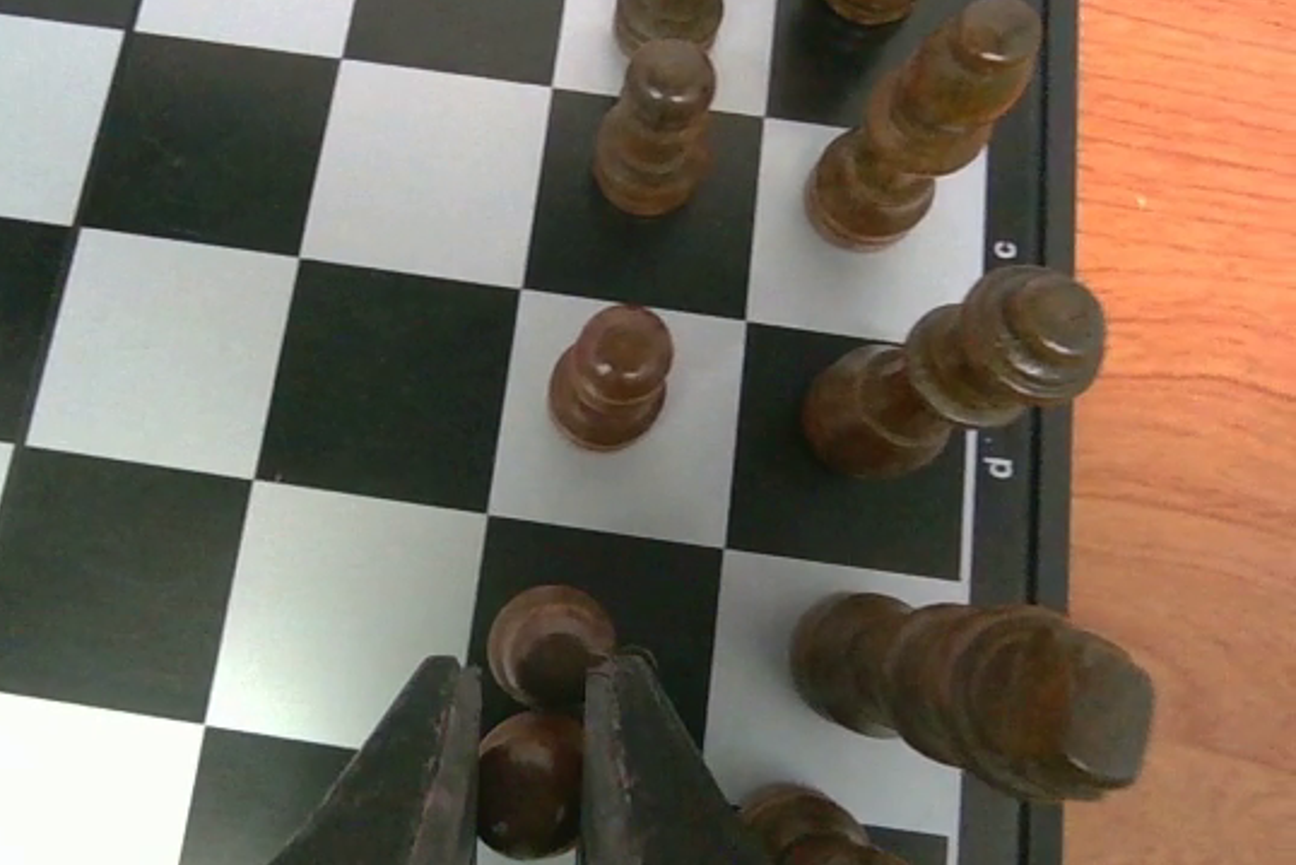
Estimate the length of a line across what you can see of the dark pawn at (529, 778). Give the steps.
True size: about 1.3 cm
Endpoints: (529, 714), (529, 858)
Size in the image = 858 - 714 = 144 px
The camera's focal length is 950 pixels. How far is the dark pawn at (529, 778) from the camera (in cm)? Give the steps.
Distance from the camera = focal length * true size / size in the image = 950 * 1.3 / 144 = 8.6 cm
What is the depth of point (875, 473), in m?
0.12
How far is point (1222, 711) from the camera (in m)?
0.14
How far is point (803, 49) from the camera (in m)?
0.14
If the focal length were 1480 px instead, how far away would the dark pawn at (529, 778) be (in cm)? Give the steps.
Distance from the camera = focal length * true size / size in the image = 1480 * 1.3 / 144 = 13.4 cm
